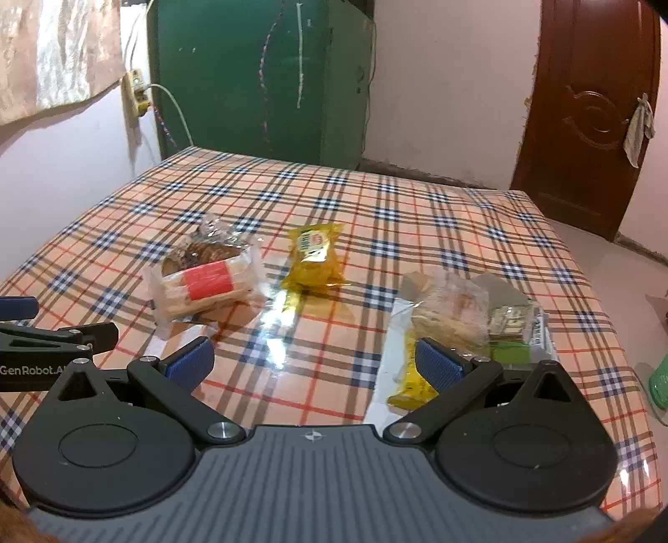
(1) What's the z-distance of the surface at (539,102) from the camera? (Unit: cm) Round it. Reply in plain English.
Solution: It's 111 centimetres away.
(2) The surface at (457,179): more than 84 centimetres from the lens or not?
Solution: Yes.
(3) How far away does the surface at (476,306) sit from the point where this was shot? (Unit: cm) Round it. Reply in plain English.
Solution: Close to 25 centimetres.
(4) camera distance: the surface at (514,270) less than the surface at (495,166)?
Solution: Yes.
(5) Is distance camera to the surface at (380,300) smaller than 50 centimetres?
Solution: Yes.
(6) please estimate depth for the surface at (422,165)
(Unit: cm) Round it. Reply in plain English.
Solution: Looks like 153 centimetres.
